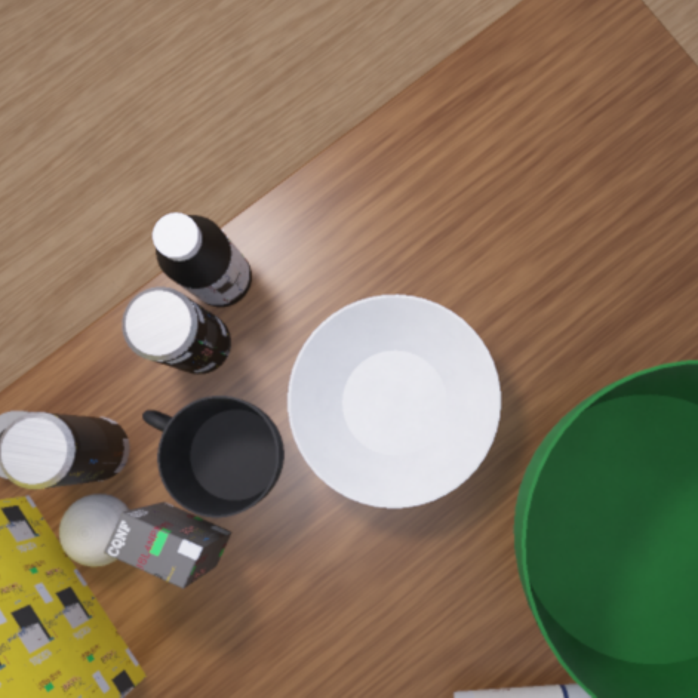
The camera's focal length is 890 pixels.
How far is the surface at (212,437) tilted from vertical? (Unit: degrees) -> 90°
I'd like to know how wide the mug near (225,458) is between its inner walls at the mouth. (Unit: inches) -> 3.5 in
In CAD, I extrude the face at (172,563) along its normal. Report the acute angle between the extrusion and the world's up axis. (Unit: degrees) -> 0°
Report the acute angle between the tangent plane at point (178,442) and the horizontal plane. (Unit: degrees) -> 84°
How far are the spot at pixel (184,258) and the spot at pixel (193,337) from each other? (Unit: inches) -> 2.2 in
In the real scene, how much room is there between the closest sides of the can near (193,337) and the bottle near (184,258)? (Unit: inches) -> 0.3 in
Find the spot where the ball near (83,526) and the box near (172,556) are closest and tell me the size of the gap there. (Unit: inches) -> 0.2 in
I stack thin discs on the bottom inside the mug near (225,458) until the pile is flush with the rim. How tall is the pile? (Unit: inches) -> 2.8 in
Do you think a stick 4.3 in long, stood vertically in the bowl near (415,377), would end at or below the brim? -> no
